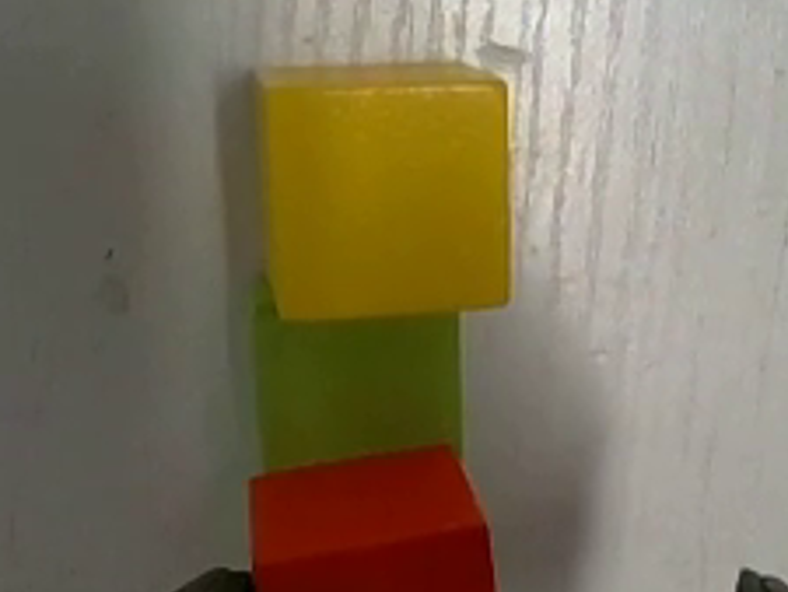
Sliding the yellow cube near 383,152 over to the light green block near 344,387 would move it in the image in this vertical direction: down.
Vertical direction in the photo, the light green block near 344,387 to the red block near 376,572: down.
